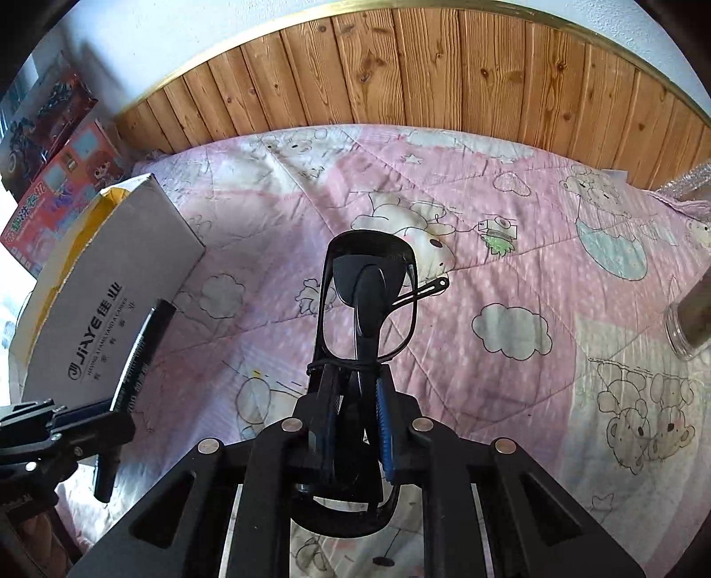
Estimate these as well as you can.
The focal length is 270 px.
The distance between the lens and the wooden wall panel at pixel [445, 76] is 11.0 inches.
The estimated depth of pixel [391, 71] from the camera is 11.8 inches.
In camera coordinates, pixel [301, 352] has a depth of 7.9 inches.
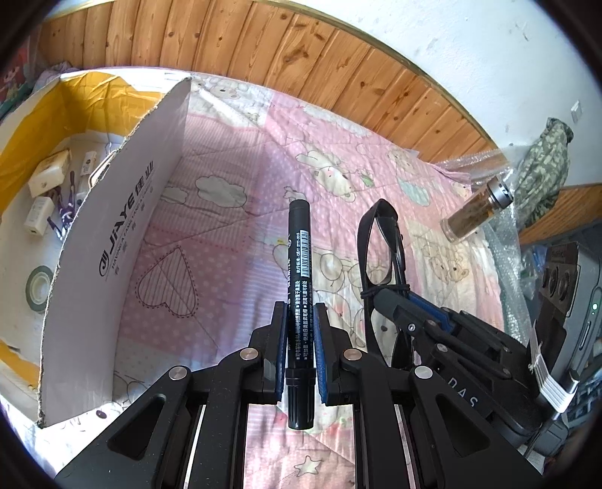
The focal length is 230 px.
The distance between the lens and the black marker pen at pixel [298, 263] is 5.0 inches.
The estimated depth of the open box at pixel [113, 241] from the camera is 4.9 inches.
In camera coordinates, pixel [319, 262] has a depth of 10.8 inches.
